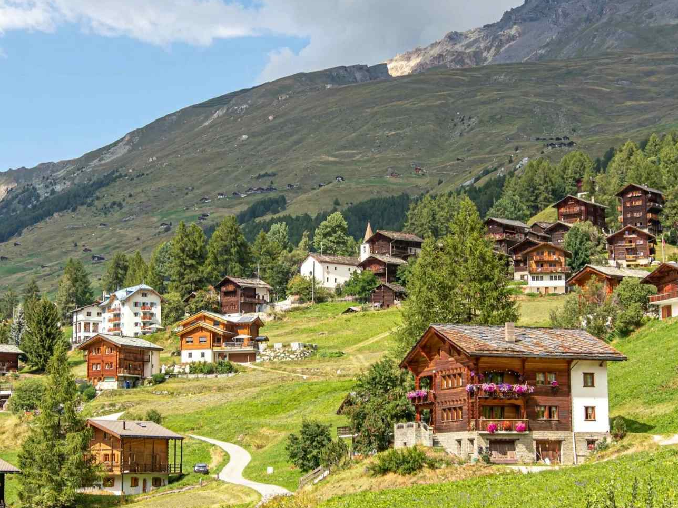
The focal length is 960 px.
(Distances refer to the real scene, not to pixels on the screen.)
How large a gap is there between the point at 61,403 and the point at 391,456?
32626mm

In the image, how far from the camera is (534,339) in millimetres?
63590

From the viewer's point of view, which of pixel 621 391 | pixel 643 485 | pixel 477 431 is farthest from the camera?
pixel 621 391

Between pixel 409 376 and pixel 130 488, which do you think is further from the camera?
pixel 130 488

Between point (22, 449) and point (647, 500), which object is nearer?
point (647, 500)

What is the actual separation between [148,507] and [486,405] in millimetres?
25114

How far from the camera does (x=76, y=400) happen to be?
252 feet

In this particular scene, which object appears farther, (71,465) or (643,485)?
(71,465)

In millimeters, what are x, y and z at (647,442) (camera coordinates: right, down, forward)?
(17884, 10982, 54295)

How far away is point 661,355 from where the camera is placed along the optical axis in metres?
76.0

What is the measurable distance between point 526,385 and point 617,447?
23.8 feet

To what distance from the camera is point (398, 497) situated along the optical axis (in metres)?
46.6

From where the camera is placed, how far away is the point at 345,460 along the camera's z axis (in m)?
61.9

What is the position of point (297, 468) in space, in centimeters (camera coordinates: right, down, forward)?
(-304, 1615, 7250)

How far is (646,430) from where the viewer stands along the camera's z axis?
5834cm

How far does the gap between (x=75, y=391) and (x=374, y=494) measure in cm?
3682

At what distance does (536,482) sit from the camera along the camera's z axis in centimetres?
4532

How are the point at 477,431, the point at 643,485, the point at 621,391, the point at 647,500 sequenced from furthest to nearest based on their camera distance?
1. the point at 621,391
2. the point at 477,431
3. the point at 643,485
4. the point at 647,500

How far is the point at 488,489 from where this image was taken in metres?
45.3

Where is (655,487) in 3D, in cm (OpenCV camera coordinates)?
(1215, 901, 3601)

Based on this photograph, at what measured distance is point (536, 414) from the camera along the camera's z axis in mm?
60586

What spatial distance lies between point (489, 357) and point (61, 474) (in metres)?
33.2

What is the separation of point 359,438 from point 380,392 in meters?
3.36
